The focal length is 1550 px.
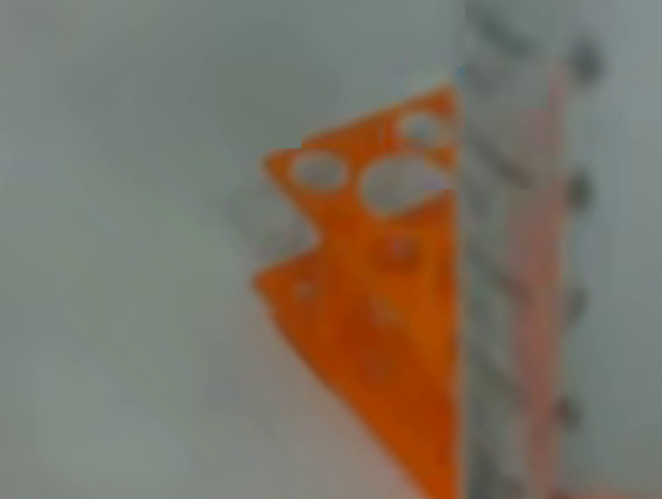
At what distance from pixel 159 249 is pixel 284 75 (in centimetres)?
9.2

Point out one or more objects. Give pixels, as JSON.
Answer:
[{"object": "tube", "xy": [601, 295]}]

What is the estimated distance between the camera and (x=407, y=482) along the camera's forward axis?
43.0 centimetres

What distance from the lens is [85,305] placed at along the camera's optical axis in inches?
17.90

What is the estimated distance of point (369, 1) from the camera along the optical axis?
56.7cm

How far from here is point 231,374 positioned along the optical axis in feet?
1.461

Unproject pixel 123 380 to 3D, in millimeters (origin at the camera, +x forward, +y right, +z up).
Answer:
(439, -58, -37)

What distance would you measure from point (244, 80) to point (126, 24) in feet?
0.153

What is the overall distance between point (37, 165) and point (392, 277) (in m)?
0.131

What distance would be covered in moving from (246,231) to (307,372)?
56 mm

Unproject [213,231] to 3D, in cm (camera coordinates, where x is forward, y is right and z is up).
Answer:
(48.1, -3.6, 0.5)

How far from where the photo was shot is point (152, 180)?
1.614 feet

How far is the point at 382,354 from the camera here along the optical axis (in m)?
0.427

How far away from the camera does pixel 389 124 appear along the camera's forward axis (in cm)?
47.6

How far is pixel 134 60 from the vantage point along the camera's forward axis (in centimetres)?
52.8
